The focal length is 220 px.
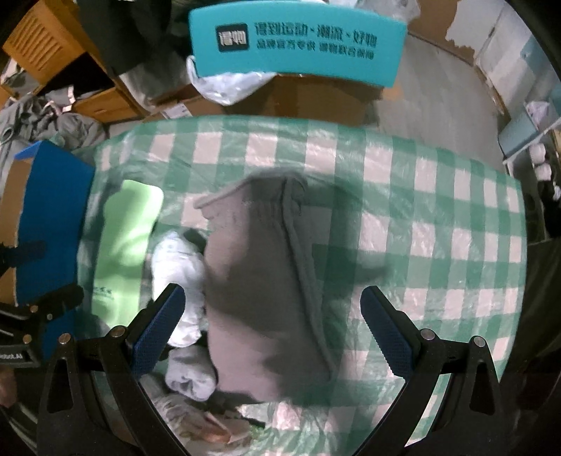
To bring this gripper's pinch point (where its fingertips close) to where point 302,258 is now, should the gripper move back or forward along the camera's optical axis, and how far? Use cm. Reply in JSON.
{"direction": "forward", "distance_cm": 3.1}

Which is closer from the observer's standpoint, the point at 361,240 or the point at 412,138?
the point at 361,240

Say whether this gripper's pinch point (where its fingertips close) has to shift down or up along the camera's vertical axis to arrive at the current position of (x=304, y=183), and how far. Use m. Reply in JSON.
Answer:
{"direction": "up", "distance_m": 0.074}

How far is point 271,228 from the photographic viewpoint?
151mm

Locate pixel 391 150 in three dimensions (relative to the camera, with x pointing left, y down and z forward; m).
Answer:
(-0.122, -0.078, 0.187)

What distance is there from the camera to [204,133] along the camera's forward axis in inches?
8.36

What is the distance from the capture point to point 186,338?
0.143 metres

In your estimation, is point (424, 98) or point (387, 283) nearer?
point (387, 283)

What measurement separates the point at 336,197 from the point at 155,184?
191mm

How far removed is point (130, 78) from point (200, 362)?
707 millimetres

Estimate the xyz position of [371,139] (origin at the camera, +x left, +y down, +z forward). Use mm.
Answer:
(-101, -88, 189)

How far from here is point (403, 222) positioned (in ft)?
0.621

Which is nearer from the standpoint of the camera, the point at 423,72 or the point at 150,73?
the point at 150,73

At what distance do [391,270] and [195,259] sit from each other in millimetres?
180

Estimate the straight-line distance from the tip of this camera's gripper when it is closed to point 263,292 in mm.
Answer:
18

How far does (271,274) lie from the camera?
0.483ft

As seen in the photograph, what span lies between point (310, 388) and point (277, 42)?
1.471ft

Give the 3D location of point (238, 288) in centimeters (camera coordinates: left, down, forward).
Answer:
(2.3, 4.3, 14.5)

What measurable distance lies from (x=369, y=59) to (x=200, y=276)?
1.232 feet

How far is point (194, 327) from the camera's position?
0.469 ft

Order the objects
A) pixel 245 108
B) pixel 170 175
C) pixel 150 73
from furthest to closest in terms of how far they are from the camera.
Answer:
pixel 150 73
pixel 245 108
pixel 170 175

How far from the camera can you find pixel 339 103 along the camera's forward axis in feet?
1.223

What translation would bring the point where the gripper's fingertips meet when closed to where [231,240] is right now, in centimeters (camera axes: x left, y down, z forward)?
(2.9, -2.7, 1.9)

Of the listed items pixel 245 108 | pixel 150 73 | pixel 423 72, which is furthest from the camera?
pixel 423 72

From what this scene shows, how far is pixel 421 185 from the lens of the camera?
18.5cm

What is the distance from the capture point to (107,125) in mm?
708

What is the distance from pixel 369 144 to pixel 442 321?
0.695ft
